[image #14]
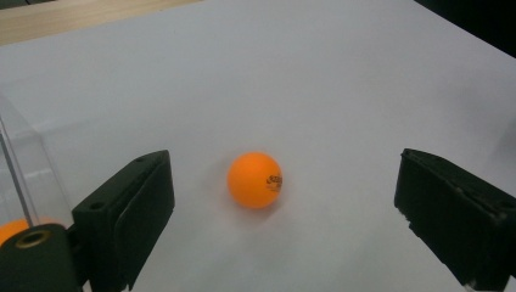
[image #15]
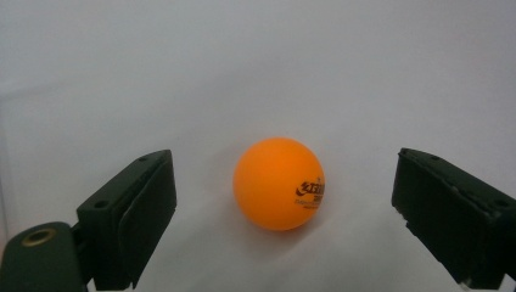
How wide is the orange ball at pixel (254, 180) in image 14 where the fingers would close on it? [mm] 37
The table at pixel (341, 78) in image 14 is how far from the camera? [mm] 305
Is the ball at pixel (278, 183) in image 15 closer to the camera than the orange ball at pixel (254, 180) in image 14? yep
